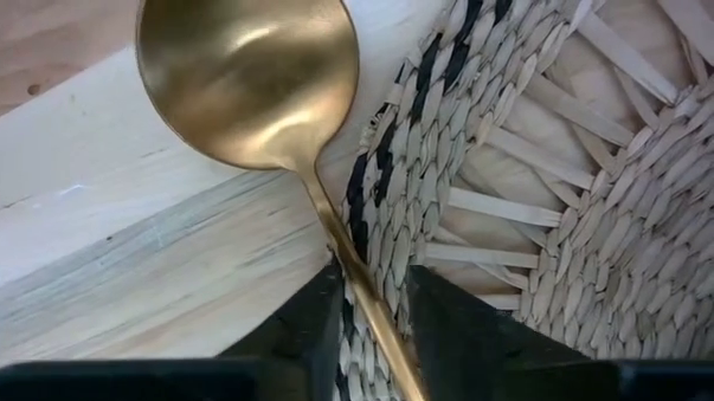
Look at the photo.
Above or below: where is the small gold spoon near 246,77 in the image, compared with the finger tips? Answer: above
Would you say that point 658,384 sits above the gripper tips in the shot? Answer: no
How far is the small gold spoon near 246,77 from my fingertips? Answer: ~6.5 centimeters
